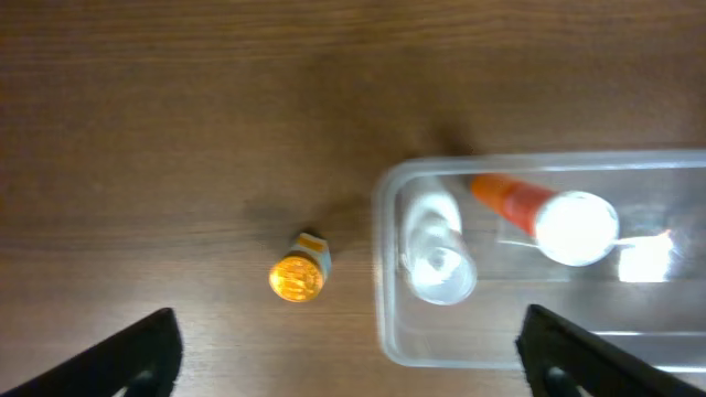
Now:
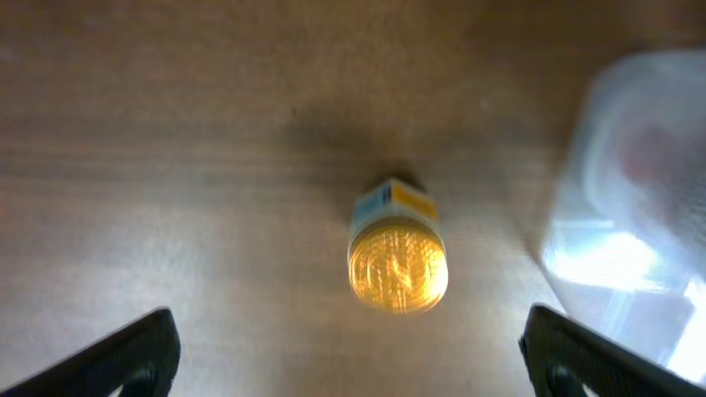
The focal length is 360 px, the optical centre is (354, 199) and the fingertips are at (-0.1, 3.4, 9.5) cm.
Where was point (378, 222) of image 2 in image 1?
[285, 255]
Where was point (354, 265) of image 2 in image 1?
[274, 278]
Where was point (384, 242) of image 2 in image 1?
[287, 264]
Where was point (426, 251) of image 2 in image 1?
[308, 268]
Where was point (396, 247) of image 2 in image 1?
[293, 267]
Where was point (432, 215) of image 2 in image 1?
[320, 250]
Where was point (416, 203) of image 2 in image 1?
[310, 244]
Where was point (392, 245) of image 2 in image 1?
[290, 266]
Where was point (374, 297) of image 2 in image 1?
[286, 294]
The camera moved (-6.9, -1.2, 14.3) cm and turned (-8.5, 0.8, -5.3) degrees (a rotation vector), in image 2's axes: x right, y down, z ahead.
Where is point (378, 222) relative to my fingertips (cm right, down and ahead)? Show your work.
Same point in image 1: (285, 255)
Lens distortion: small
Without the rotation = (285, 255) rotated by (8.5, -0.8, 5.3) degrees = (278, 195)
Parallax in x = 278 - 378 = -100 px
Pixels from centre = 278 - 354 = -76 px
Depth = (focal length · move right - pixels from centre · move ahead) / parallax = (360 · (-6.9) - (-76) · 14.3) / (-100) = (-2484 - (-1086.8)) / (-100) = -1397.2 / (-100) = 14.0 cm
Right of the camera = (x - centre x) · depth / focal length = (378 - 354) · 14.0 / 360 = 0.9 cm
Down from the camera = (y - centre y) · depth / focal length = (222 - 199) · 14.0 / 360 = 0.9 cm
Offset = (right, down, depth) - fingertips = (0.9, 0.9, 14.0) - (-0.1, 3.4, 9.5) = (1.0, -2.5, 4.5) cm
Would closing now pinch that exact spot? no
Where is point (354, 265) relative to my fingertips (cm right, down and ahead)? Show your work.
Same point in image 1: (274, 278)
Lens distortion: small
Without the rotation = (274, 278) rotated by (8.5, -0.8, 5.3) degrees = (266, 216)
Parallax in x = 266 - 354 = -88 px
Pixels from centre = 266 - 354 = -88 px
Depth = (focal length · move right - pixels from centre · move ahead) / parallax = (360 · (-6.9) - (-88) · 14.3) / (-88) = (-2484 - (-1258.4)) / (-88) = -1225.6 / (-88) = 13.9 cm
Right of the camera = (x - centre x) · depth / focal length = (354 - 354) · 13.9 / 360 = 0.0 cm
Down from the camera = (y - centre y) · depth / focal length = (265 - 199) · 13.9 / 360 = 2.5 cm
Offset = (right, down, depth) - fingertips = (0.0, 2.5, 13.9) - (-0.1, 3.4, 9.5) = (0.1, -0.9, 4.4) cm
Would closing now pinch that exact spot? no
